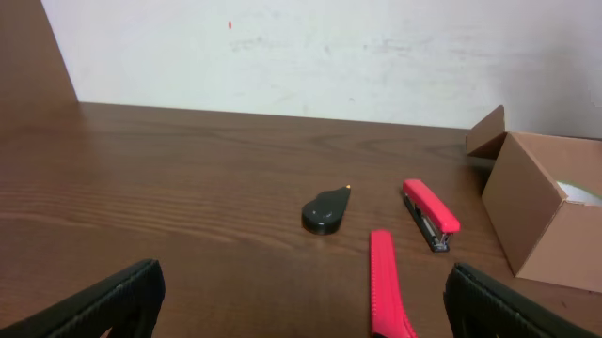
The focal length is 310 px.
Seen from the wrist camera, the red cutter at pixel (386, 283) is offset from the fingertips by 74mm to the right.
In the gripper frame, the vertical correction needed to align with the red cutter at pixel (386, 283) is 136mm down.
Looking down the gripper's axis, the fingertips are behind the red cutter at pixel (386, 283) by 126mm.
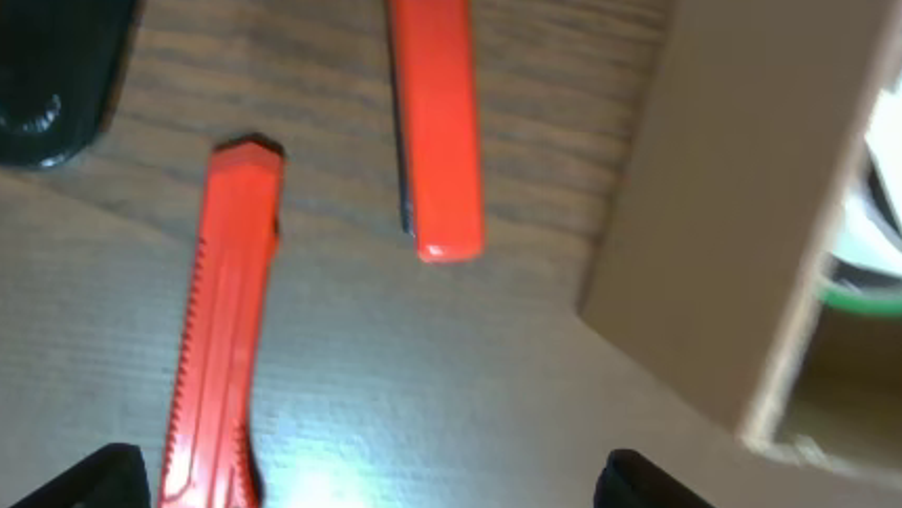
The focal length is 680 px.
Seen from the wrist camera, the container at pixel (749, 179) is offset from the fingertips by 99mm to the right.
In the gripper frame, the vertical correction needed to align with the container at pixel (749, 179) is 10mm up.
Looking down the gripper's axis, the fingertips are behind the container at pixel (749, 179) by 92mm.
